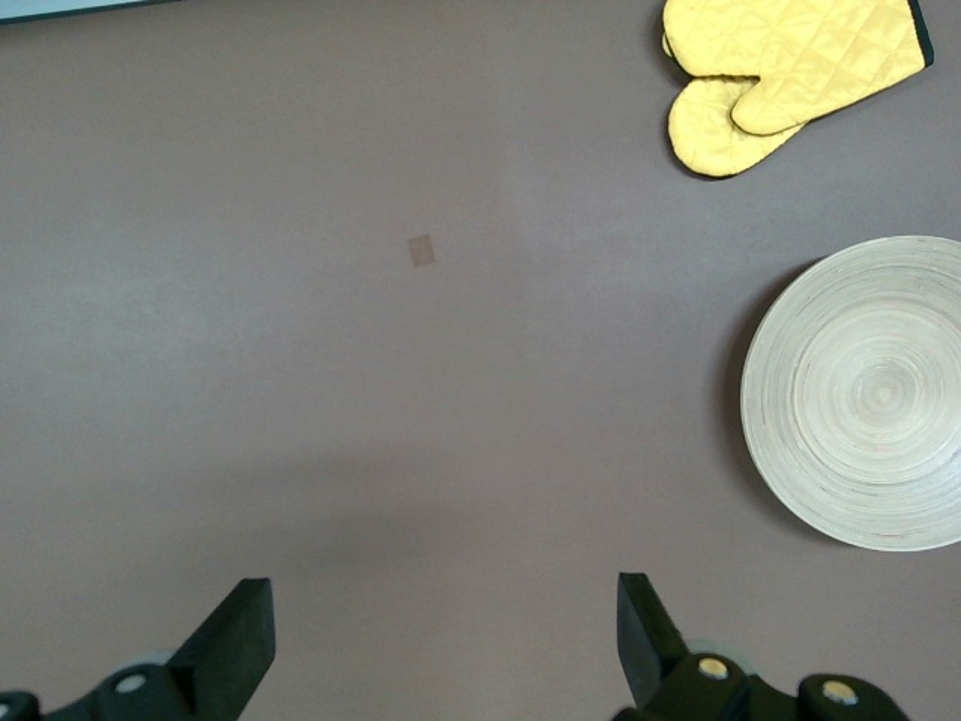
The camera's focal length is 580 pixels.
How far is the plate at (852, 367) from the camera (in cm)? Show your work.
Actual size ≈ 27.9 cm
Edges: (850, 248), (850, 543)
Apparent size = 543 - 248 = 295 px
Distance = focal length × actual size / apparent size = 580 × 27.9 / 295 = 54.9 cm
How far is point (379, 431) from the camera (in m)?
0.599
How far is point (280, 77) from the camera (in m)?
0.586
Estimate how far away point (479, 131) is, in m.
0.581
